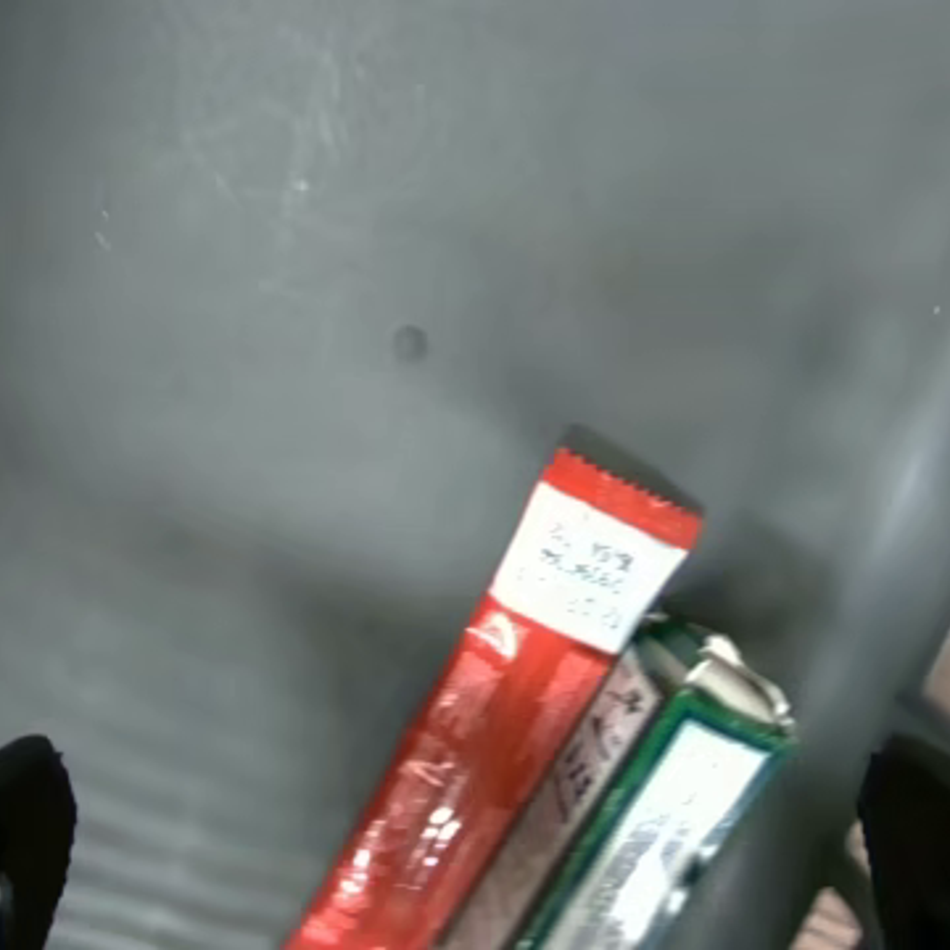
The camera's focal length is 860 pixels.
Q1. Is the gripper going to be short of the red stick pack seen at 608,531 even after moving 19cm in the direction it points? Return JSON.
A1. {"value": false}

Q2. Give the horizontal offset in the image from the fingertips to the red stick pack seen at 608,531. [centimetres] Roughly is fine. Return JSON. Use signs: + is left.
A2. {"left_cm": -3}

